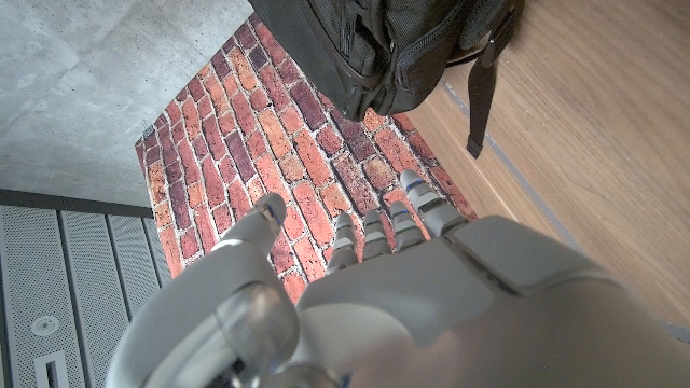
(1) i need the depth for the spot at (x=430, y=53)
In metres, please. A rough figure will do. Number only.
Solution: 0.21
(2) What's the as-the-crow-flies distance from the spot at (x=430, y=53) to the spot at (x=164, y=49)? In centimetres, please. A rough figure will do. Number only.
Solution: 116
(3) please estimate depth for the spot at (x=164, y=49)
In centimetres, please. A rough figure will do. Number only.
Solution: 95
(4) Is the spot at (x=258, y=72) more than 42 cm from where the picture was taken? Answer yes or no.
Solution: yes
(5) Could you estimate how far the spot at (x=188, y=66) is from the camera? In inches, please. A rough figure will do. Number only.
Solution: 41
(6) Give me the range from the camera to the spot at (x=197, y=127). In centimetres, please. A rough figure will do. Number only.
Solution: 91
